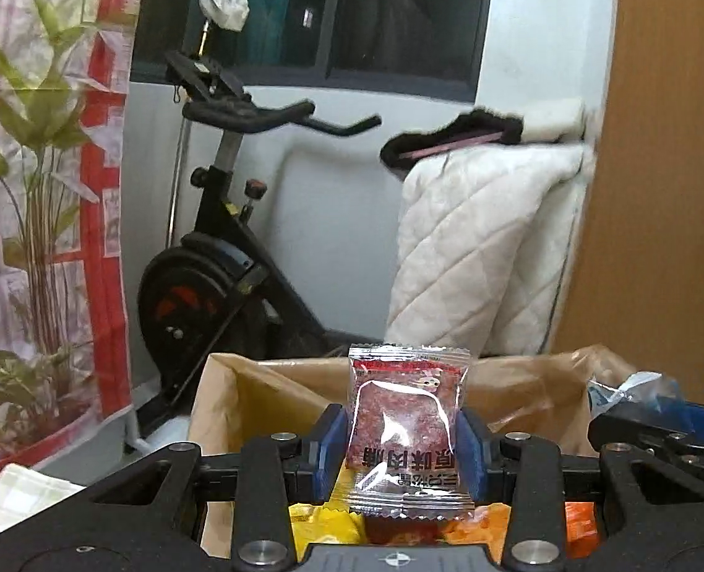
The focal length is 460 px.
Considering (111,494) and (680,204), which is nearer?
(111,494)

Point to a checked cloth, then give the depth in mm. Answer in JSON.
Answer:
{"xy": [19, 492], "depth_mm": 375}

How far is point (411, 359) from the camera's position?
0.169 m

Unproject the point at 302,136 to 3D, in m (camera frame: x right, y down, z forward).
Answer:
(-0.152, -0.445, 1.338)

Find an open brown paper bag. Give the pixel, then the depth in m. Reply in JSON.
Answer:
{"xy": [260, 383], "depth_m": 0.296}

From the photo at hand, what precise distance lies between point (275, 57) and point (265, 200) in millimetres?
520

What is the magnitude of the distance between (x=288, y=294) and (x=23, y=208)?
2.146 feet

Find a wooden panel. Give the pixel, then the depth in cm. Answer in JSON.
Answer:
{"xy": [699, 135], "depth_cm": 43.8}

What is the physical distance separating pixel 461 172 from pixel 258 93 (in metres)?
0.885

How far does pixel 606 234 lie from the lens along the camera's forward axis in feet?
1.719

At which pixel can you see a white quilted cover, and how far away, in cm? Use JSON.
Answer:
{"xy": [483, 247], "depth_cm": 71.3}

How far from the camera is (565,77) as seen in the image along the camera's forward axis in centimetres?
98.1

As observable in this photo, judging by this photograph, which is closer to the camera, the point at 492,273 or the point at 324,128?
the point at 492,273

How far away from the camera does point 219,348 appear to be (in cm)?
123.3

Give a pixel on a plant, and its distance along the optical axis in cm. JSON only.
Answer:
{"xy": [6, 166], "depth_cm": 63.3}

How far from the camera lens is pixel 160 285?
4.120 feet

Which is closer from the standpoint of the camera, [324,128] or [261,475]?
[261,475]

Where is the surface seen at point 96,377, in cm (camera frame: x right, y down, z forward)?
(-58.9, 20.2, 93.7)

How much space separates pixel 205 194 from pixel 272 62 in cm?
62.8

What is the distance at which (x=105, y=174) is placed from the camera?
85.7 centimetres

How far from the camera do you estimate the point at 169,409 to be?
1.332 m

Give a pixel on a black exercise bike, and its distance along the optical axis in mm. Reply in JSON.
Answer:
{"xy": [222, 259], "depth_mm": 1142}

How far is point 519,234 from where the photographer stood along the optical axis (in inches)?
27.60
